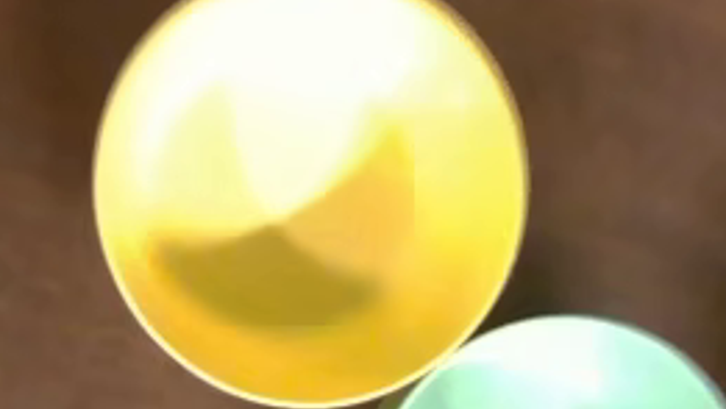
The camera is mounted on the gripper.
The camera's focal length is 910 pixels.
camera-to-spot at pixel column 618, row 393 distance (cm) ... 30.2
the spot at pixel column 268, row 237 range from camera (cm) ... 29.3
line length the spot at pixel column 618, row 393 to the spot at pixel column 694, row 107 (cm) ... 10.8
